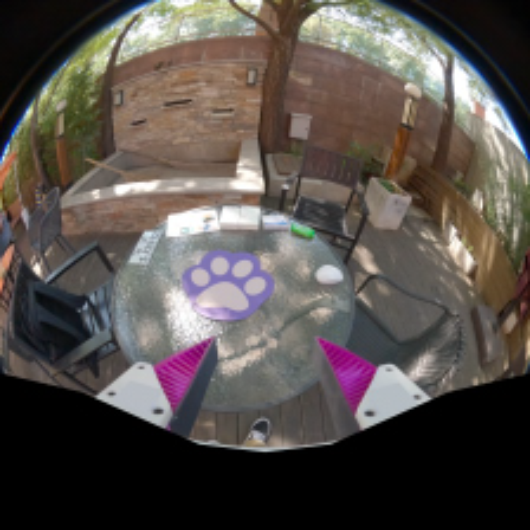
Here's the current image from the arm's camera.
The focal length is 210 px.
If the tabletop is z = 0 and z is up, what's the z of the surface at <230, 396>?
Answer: Measured up from the tabletop, the surface at <230, 396> is at 0.0 inches.
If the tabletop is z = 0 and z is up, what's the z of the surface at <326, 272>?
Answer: Relative to the tabletop, the height of the surface at <326, 272> is 1.3 inches.
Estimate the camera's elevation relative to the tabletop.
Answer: The lens's height over the tabletop is 19.0 inches.
